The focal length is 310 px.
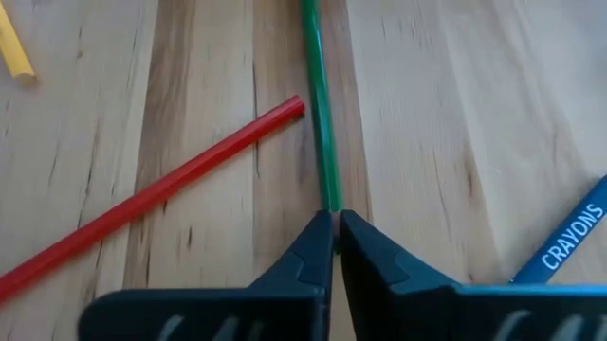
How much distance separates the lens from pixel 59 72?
126mm

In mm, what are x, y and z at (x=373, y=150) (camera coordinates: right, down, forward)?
(25, -8, 121)

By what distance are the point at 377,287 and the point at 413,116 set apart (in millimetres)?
83

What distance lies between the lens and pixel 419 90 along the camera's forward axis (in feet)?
0.424

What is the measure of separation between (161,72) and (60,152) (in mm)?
49

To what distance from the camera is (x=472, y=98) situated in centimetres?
12.9

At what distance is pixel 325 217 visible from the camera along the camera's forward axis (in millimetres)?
99

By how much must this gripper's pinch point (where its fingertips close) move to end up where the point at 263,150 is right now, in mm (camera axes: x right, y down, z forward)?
(-28, -27, 10)

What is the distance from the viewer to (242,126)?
0.122 m

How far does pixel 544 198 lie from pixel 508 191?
0.55 inches

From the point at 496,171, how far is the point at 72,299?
0.523 ft

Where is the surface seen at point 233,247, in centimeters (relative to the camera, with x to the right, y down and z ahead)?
(-2.7, 2.7, 10.8)

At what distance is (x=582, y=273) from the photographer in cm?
11.0

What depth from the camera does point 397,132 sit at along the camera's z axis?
123 millimetres

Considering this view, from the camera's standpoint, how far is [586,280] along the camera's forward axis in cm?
10.9

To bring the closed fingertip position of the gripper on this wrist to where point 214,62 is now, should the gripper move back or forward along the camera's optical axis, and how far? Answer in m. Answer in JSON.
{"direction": "forward", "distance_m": 0.021}

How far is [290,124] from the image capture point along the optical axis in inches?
4.83

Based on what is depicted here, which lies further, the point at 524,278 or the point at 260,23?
the point at 260,23

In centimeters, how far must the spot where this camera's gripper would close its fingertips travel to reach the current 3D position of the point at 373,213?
1.4

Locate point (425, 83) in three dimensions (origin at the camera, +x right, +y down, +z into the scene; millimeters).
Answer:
(49, -37, 130)

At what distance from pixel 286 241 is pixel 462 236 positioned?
2.52 inches

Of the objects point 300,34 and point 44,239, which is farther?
point 300,34

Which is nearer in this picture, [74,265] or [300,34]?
[74,265]

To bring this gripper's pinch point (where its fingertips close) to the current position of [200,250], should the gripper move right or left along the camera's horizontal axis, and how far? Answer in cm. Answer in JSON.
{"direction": "left", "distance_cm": 4.9}
